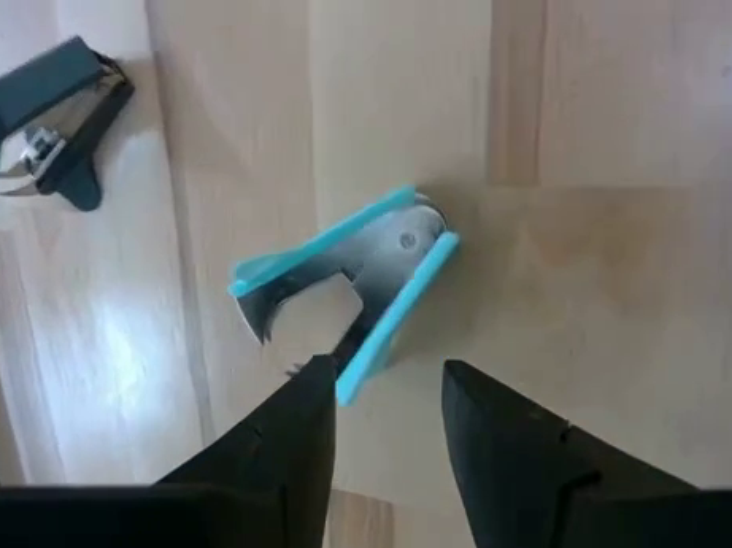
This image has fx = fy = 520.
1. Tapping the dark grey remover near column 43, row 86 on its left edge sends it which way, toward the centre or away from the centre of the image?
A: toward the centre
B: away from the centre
A: toward the centre
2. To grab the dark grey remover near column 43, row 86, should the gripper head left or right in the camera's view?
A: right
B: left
B: left
